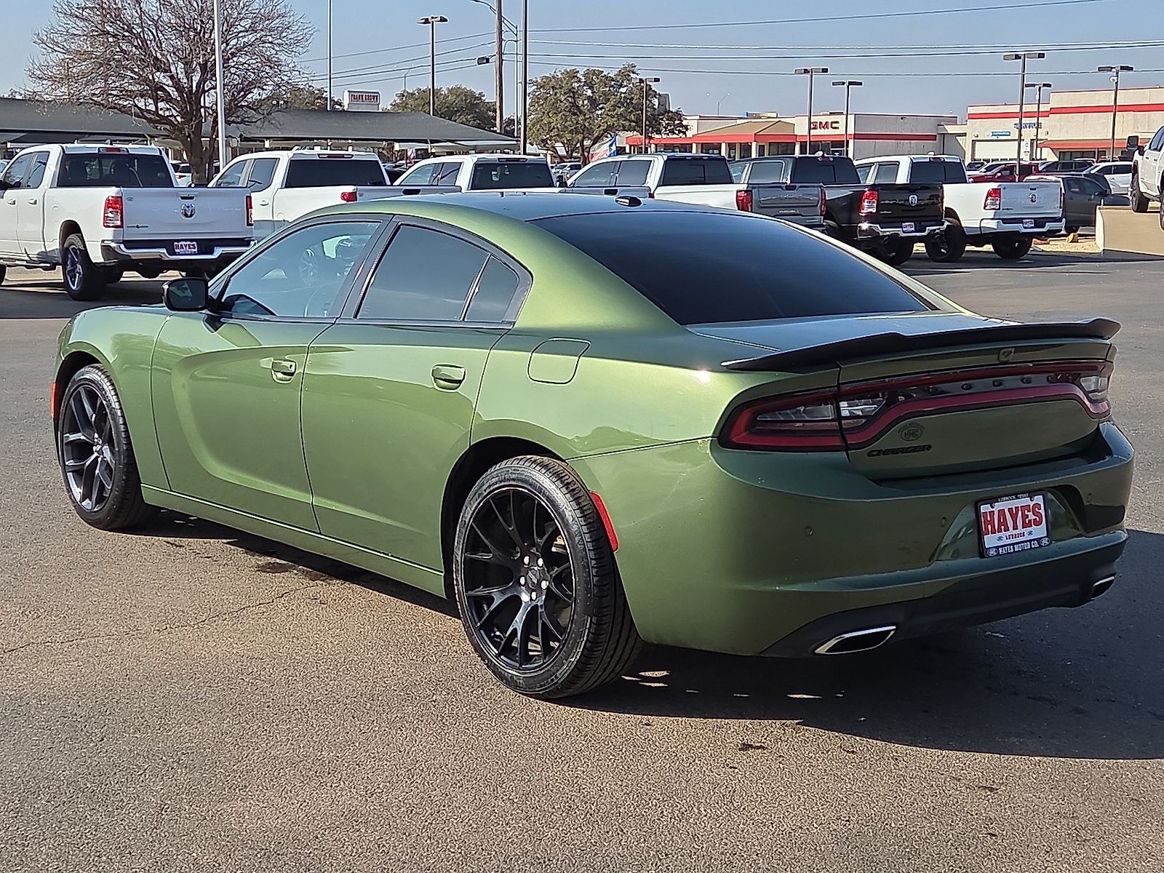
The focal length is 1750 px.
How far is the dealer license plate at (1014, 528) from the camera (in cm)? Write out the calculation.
Edges: (980, 528), (1046, 518)
Actual size ≈ 18.6 cm
Size in pixels = √((1046 − 980)² + (528 − 518)²) = 67 px
Depth = focal length × actual size ÷ size in pixels = 1750 × 18.6 ÷ 67 = 485.8 cm
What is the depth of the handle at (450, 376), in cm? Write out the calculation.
Edges: (431, 375), (466, 375)
Actual size ≈ 10.7 cm
Size in pixels = 466 − 431 = 35 px
Depth = focal length × actual size ÷ size in pixels = 1750 × 10.7 ÷ 35 = 535.0 cm
